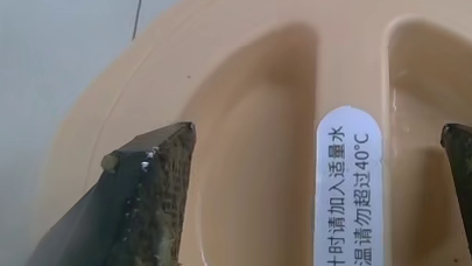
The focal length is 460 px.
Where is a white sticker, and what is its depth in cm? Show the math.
Pixel: (349, 215)
Opposite edges: (315, 215), (382, 215)
Apparent size = 382 - 315 = 67 px
Real size ≈ 1.3 cm
Depth = focal length × real size / apparent size = 460 × 1.3 / 67 = 8.9 cm
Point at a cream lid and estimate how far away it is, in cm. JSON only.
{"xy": [371, 170], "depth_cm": 9.0}
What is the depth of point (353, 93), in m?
0.100
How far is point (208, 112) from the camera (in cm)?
11.6
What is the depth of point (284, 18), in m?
0.113
